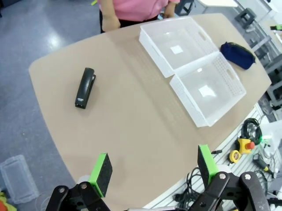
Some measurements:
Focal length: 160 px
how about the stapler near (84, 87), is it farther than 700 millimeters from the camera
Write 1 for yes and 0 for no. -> 0
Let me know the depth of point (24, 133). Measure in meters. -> 1.138 meters.
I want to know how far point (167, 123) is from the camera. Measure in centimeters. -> 52.6 centimeters.
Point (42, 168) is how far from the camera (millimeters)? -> 1096 millimeters.
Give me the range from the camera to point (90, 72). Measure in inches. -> 17.6 inches.
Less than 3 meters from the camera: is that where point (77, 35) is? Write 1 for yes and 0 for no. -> 1
